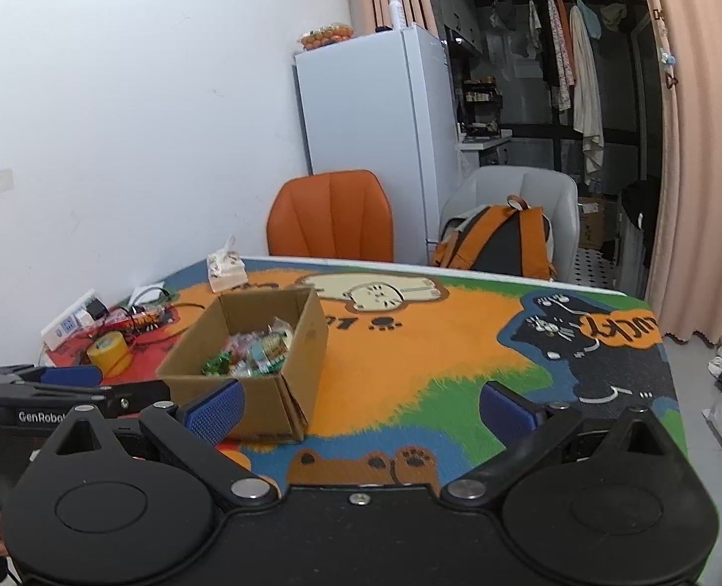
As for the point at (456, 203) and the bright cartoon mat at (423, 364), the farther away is the point at (456, 203).
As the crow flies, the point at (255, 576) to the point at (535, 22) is 288 centimetres.
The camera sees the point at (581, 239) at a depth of 258 centimetres.
